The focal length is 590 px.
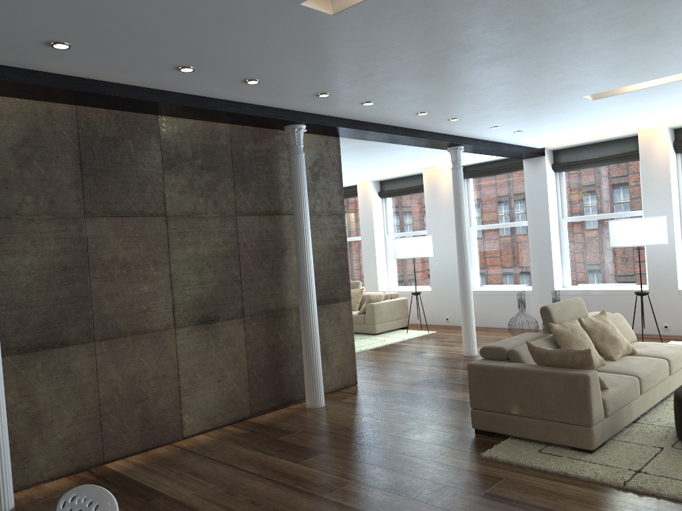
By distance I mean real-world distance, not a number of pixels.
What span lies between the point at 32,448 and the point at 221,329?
6.01ft

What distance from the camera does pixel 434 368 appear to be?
24.7 ft

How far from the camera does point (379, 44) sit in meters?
4.10

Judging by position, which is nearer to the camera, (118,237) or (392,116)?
(118,237)

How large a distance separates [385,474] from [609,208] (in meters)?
6.97

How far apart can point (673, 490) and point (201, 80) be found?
4277mm

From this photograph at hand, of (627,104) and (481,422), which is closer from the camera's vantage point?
(481,422)

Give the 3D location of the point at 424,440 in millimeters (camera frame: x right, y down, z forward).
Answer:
(679, 1500, 4795)

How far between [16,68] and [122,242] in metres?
1.54

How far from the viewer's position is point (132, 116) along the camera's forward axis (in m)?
5.07

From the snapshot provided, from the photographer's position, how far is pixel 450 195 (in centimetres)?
1103

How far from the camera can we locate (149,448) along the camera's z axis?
5.04 meters

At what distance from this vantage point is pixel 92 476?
14.8ft

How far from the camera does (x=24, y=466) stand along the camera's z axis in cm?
435

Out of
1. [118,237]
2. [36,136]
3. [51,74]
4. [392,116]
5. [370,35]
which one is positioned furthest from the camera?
[392,116]

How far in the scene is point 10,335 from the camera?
170 inches

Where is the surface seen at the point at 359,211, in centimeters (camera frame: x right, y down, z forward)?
(39, -94, 1266)

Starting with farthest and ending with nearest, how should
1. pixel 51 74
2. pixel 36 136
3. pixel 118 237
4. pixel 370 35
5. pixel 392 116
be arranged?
pixel 392 116 > pixel 118 237 > pixel 36 136 > pixel 51 74 > pixel 370 35

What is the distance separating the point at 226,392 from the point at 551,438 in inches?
115

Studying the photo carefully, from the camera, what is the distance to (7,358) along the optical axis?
430cm

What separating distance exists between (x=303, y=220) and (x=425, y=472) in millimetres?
2841

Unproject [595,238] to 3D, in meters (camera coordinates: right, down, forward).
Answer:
(4.10, -0.27, 9.54)

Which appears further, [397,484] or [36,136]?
[36,136]
